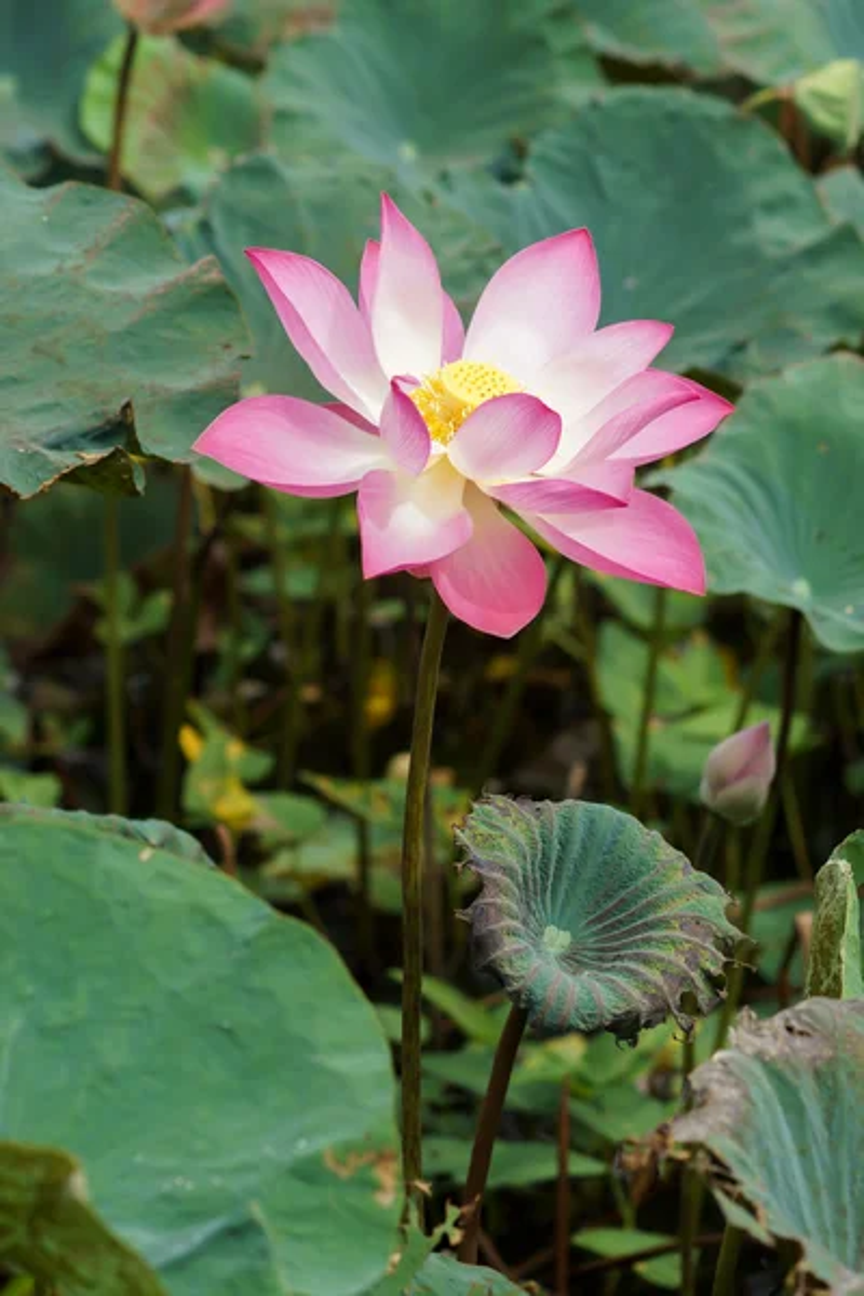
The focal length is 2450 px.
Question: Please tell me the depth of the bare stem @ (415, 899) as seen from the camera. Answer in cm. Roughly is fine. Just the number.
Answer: 93

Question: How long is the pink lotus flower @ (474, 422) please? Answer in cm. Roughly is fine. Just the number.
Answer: 20

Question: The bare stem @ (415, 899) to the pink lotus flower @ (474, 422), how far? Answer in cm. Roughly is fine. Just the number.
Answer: 18

